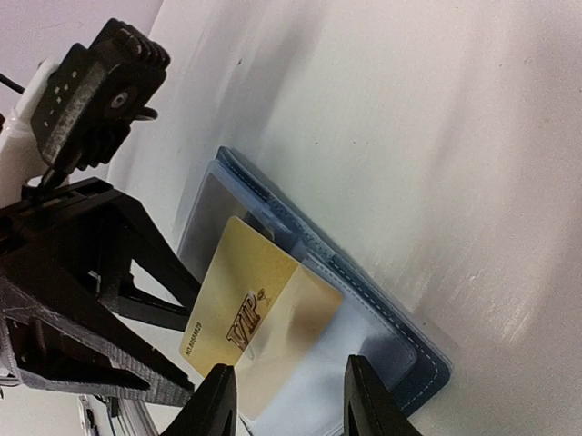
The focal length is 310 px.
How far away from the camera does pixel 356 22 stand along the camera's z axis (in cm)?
11.2

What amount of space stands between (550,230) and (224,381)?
0.323ft

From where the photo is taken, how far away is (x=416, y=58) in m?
0.092

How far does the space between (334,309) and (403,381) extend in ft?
0.113

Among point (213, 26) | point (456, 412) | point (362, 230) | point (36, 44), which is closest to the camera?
point (456, 412)

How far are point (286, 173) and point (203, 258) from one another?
0.255ft

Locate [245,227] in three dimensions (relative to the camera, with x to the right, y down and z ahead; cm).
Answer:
(-1.6, 0.4, 12.5)

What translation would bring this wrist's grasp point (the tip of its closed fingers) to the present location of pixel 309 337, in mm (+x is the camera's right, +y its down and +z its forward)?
(10, -9, 14)

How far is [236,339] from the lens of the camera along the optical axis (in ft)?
0.409

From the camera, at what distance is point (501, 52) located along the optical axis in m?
0.070

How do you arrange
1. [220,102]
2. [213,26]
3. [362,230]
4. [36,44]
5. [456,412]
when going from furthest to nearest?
[36,44] > [213,26] > [220,102] > [362,230] > [456,412]

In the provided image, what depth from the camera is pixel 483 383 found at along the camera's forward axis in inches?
2.66

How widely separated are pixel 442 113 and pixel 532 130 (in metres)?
0.029

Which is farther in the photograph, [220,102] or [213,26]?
[213,26]

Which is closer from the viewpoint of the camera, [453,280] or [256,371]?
[453,280]

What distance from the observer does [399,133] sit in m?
0.097

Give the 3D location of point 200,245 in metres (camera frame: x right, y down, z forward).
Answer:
(-0.050, 0.016, 0.182)

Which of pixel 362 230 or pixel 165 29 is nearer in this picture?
pixel 362 230

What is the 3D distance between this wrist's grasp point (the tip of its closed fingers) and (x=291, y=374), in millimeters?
21

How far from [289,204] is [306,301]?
0.043m

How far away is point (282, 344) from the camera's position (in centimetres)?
11.3

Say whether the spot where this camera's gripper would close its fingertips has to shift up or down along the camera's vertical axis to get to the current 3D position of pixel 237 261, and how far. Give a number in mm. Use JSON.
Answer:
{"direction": "up", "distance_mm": 35}

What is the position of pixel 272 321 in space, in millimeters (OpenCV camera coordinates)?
(-5, 39, 115)

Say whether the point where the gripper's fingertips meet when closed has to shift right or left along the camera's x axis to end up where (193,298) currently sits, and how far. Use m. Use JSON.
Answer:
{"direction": "left", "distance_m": 0.042}

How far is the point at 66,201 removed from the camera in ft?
0.389

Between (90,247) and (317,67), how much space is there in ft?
0.444

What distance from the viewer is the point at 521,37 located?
2.53 inches
